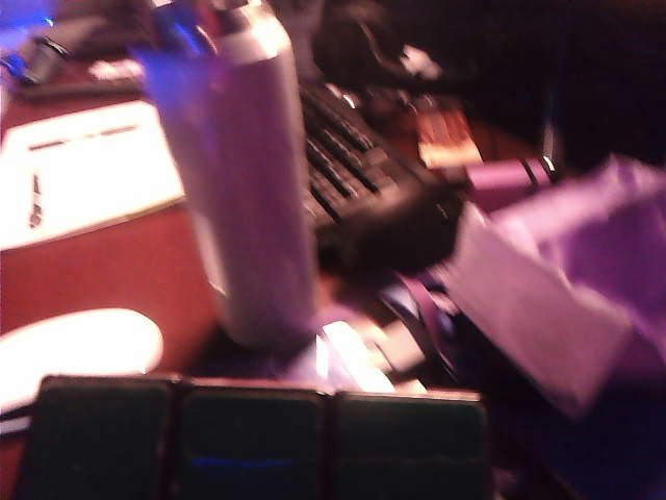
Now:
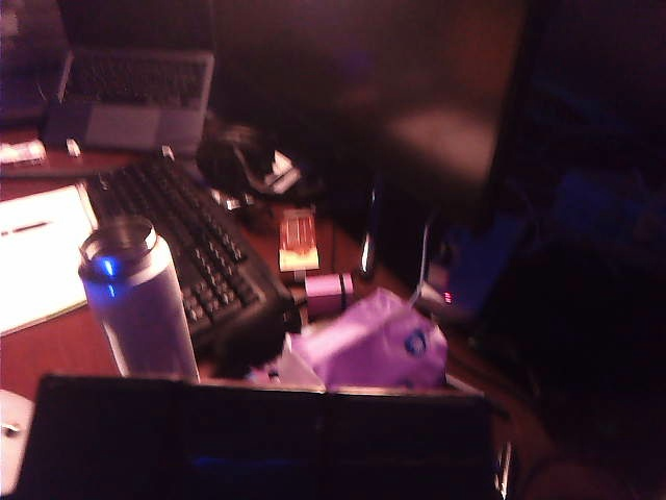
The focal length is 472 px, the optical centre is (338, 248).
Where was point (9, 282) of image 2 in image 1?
[90, 183]
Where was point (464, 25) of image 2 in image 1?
out of view
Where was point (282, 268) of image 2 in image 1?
[429, 165]
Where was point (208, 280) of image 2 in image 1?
[329, 175]
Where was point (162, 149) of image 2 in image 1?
hidden
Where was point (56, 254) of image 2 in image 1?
[146, 156]
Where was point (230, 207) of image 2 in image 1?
[353, 105]
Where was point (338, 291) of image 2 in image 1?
[524, 182]
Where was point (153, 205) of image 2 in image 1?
hidden
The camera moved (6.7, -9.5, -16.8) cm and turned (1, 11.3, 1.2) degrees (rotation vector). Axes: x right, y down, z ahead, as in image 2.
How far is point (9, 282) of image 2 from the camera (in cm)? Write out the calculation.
Same point in image 1: (90, 183)
Lens distortion: small
Corrected for the turn = (90, 183) rotated by (-1, -11.3, -1.2) degrees = (-45, 190)
Shift in y = 190 − 282 = -92 px
Pixels from centre = 190 − 248 = -58 px
Depth = (focal length × move down − pixels from centre × move ahead) / shift = (472 × (-9.5) − (-58) × (-16.8)) / (-92) = (-4484 − 974.4) / (-92) = -5458.4 / (-92) = 59.3 cm
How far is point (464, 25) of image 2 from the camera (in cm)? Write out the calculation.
Same point in image 1: out of view, so can't triangulate
Depth by eye ≈ 40.8 cm
